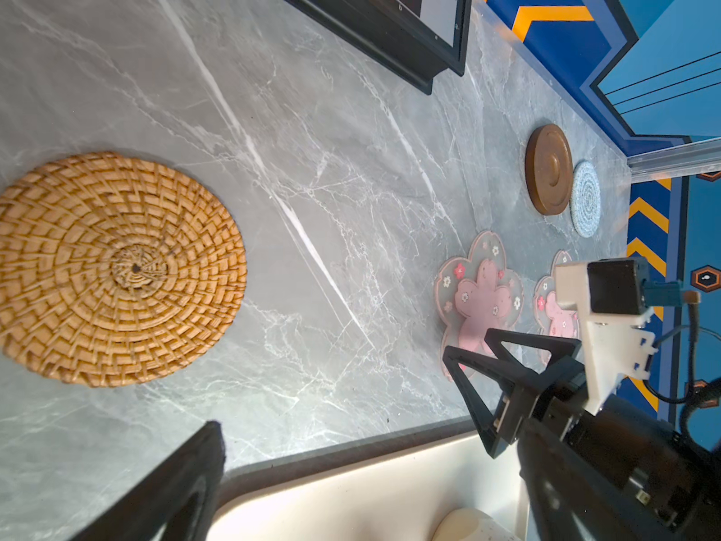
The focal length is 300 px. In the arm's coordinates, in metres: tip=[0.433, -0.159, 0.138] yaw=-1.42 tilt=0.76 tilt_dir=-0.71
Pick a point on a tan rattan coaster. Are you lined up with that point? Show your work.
Tan rattan coaster: pixel (108, 249)
Going straight down, the gripper lands at: (255, 350)
Offset right in the image ≈ -0.071 m
Offset up in the image ≈ 0.058 m
Image right, in the arm's axes = (cos(yaw), sin(yaw)) = (cos(-1.42), sin(-1.42)) = (0.150, -0.989)
Image up, in the arm's axes = (-sin(yaw), cos(yaw)) = (0.989, 0.150)
Move = offset right × image right + offset up × image up = -0.071 × (0.150, -0.989) + 0.058 × (0.989, 0.150) = (0.047, 0.079) m
New position = tip + move = (0.433, -0.159) + (0.047, 0.079) = (0.480, -0.080) m
Distance to move = √(0.047² + 0.079²) = 0.092 m
Lined up (within 0.02 m)? 0.092 ≥ 0.02, so no
